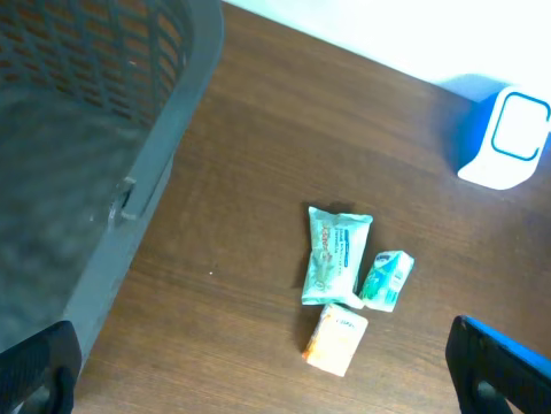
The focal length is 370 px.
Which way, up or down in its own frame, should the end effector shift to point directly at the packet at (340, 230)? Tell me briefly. Move the gripper down.
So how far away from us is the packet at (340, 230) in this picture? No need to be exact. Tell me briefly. The packet at (340, 230) is at a depth of 0.49 m.
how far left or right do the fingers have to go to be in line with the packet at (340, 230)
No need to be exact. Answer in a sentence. The horizontal offset in the image from the tool tip to the packet at (340, 230) is 0.10 m right.
